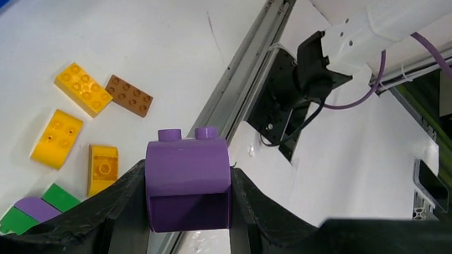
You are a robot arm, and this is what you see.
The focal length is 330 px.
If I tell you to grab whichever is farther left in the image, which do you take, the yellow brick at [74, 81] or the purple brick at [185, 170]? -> the yellow brick
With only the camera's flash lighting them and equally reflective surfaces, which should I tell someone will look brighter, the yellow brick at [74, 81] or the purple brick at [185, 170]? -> the purple brick
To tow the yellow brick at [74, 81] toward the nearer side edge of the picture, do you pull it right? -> no
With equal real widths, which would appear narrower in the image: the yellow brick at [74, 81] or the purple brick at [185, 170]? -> the yellow brick
